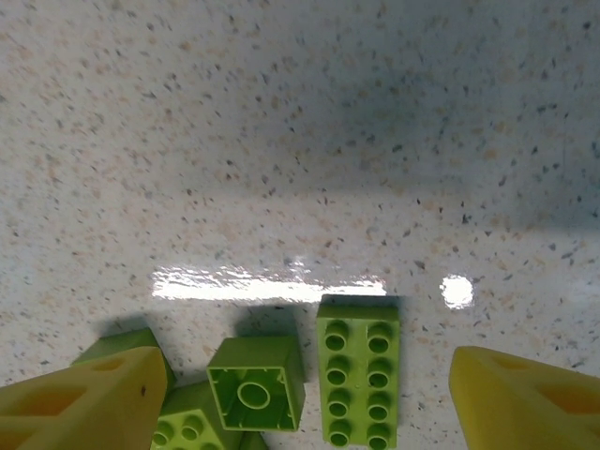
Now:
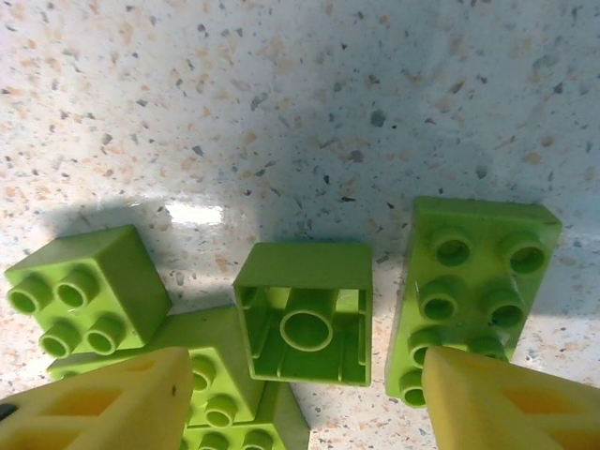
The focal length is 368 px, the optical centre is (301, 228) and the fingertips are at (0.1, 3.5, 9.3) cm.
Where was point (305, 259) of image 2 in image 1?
[252, 348]
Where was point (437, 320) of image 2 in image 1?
[337, 384]
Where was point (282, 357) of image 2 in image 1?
[244, 414]
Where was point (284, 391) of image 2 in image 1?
[256, 441]
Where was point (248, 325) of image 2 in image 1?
[218, 393]
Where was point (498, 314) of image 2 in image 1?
[373, 379]
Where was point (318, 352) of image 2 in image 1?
[263, 409]
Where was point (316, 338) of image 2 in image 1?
[260, 400]
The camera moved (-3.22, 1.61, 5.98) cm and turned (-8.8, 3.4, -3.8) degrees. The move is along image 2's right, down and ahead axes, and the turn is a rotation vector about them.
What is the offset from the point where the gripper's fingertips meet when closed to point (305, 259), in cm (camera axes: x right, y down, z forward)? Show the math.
Same point in image 1: (252, 348)
Lens distortion: small
Corrected for the turn = (252, 348) rotated by (8.8, -3.4, 3.8) degrees = (226, 285)
Shift in x = 226 - 305 = -79 px
Pixels from centre = 226 - 301 = -75 px
Depth = (focal length × move right - pixels from centre × move ahead) / shift = (368 × (-3.22) - (-75) × 5.98) / (-79) = (-1184.96 - (-448.5)) / (-79) = -736.46 / (-79) = 9.3 cm
Right of the camera = (x - centre x) × depth / focal length = (305 - 301) × 9.3 / 368 = 0.1 cm
Down from the camera = (y - centre y) × depth / focal length = (259 - 228) × 9.3 / 368 = 0.8 cm
Offset = (right, down, depth) - fingertips = (0.1, 0.8, 9.3) - (0.1, 3.5, 9.3) = (0.0, -2.7, 0.0) cm
Between the fingers? no
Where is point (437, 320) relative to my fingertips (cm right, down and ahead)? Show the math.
Same point in image 1: (337, 384)
Lens distortion: small
Corrected for the turn = (337, 384) rotated by (8.8, -3.4, 3.8) degrees = (306, 322)
Shift in x = 306 - 437 = -131 px
Pixels from centre = 306 - 301 = 5 px
Depth = (focal length × move right - pixels from centre × move ahead) / shift = (368 × (-3.22) - 5 × 5.98) / (-131) = (-1184.96 - 29.9) / (-131) = -1214.86 / (-131) = 9.3 cm
Right of the camera = (x - centre x) × depth / focal length = (437 - 301) × 9.3 / 368 = 3.4 cm
Down from the camera = (y - centre y) × depth / focal length = (320 - 228) × 9.3 / 368 = 2.3 cm
Offset = (right, down, depth) - fingertips = (3.4, 2.3, 9.3) - (0.1, 3.5, 9.3) = (3.3, -1.2, 0.0) cm
Between the fingers? maybe
